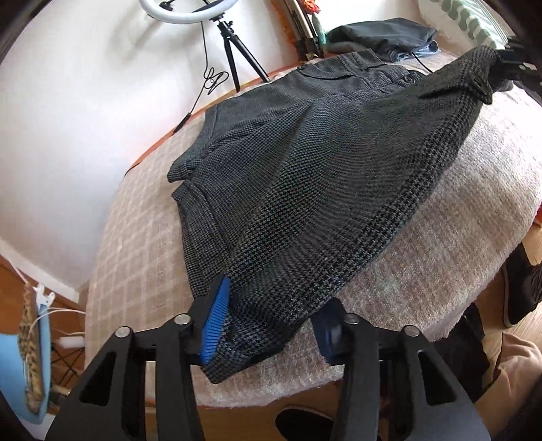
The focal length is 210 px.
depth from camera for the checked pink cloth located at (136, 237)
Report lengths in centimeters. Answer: 27.7 centimeters
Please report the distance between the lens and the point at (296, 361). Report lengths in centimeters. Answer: 11.2 centimeters
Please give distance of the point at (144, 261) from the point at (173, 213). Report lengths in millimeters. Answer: 74 millimeters
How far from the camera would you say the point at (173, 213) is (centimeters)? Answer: 25.8 centimeters
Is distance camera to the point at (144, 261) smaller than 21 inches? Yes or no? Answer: yes
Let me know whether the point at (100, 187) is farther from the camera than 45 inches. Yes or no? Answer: no
